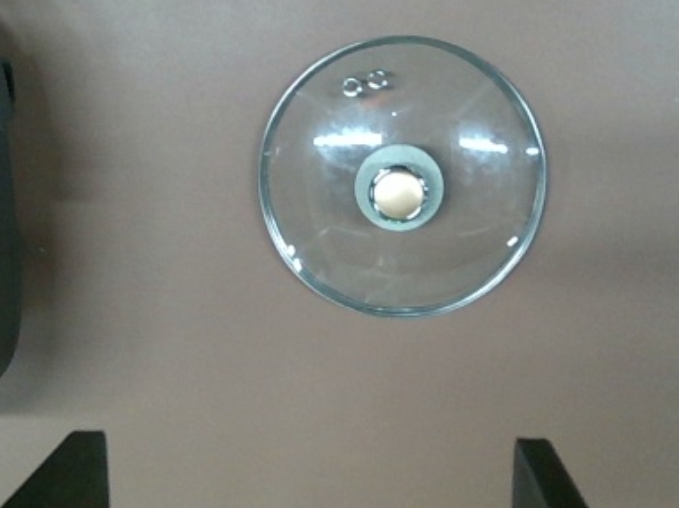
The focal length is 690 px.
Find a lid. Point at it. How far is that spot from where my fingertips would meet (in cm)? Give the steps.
Where the fingertips would meet: pixel (311, 475), depth ≈ 16.4 cm
Lid: pixel (403, 170), depth ≈ 52.6 cm
Forward = object depth − fingertip depth = 52.6 − 16.4 = 36.2 cm
Right of the fingertips ≈ 4.7 cm
Down from the fingertips ≈ -9.6 cm
Total distance = √(forward² + right² + down²) = √(36.2² + 4.7² + (-9.6)²) = 37.7 cm
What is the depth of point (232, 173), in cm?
59.3
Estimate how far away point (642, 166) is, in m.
0.57
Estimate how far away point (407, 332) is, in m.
0.62
